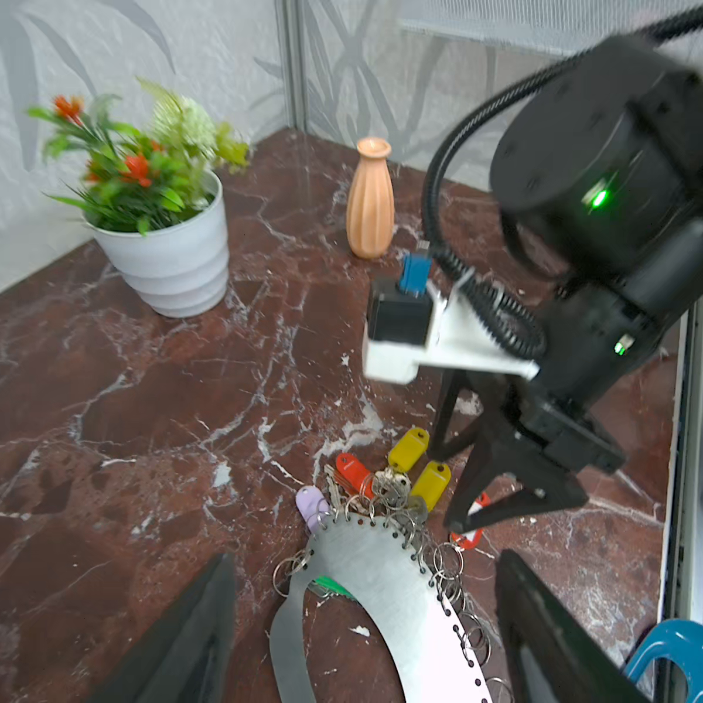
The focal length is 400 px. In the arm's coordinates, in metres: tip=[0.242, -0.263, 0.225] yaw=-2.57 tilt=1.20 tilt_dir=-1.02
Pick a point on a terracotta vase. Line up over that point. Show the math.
Terracotta vase: pixel (372, 188)
Going straight down, the gripper lands at: (349, 677)
Error right in the picture ≈ 0.021 m
Error up in the picture ≈ 0.411 m
Picture right, in the arm's axes = (cos(yaw), sin(yaw)) = (cos(-2.57), sin(-2.57)) = (-0.841, -0.541)
Picture up, in the arm's axes = (-sin(yaw), cos(yaw)) = (0.541, -0.841)
Move = error right × picture right + error up × picture up = 0.021 × (-0.841, -0.541) + 0.411 × (0.541, -0.841) = (0.205, -0.357) m
New position = tip + move = (0.242, -0.263) + (0.205, -0.357) = (0.447, -0.620) m
Length of the move = √(0.205² + (-0.357)²) = 0.412 m
Lined up to begin with (within 0.02 m)? 0.412 ≥ 0.02, so no
